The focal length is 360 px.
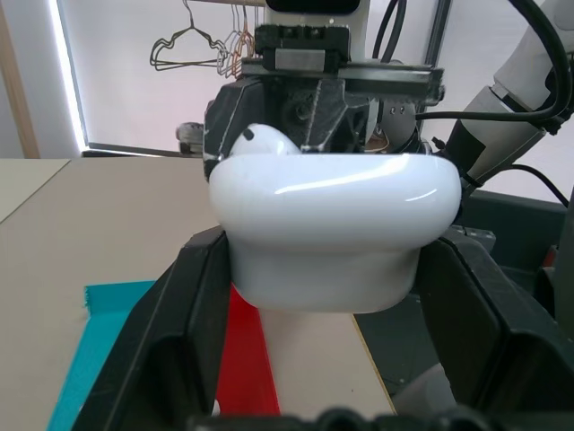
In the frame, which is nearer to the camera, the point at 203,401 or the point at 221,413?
the point at 203,401

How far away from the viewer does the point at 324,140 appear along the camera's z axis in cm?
9.8

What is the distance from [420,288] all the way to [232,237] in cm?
5.0

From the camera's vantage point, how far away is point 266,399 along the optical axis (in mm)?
248

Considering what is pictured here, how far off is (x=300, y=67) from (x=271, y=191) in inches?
3.41

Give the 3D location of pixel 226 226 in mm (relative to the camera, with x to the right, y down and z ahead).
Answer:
(-14, 2, 80)

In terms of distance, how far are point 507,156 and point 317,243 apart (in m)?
0.297

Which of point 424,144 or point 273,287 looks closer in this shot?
point 273,287

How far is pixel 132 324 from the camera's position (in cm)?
6.4

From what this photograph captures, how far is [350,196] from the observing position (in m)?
0.072

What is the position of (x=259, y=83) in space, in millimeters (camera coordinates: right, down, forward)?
(-11, -53, 138)

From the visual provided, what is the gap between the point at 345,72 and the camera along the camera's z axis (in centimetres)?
13.7

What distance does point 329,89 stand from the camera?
11.8cm

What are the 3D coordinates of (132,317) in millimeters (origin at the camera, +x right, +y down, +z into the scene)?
(-29, 19, 65)

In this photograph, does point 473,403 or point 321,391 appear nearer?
point 473,403

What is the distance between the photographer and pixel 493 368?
63mm

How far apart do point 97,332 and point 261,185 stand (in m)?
0.303

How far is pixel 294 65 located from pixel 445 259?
99 millimetres

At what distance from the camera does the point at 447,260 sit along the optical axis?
7.8 cm

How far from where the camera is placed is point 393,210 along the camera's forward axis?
7.2 cm

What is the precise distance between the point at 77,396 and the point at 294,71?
10.50 inches
